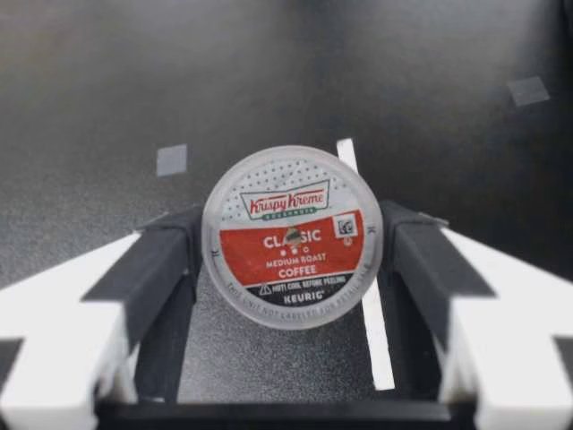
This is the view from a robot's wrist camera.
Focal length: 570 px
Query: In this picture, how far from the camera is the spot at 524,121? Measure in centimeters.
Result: 31.6
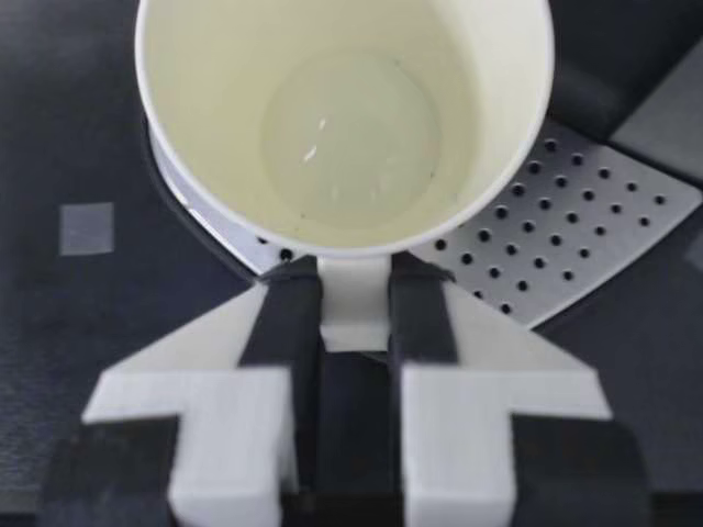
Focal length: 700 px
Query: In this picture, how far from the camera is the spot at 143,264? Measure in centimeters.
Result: 25.0
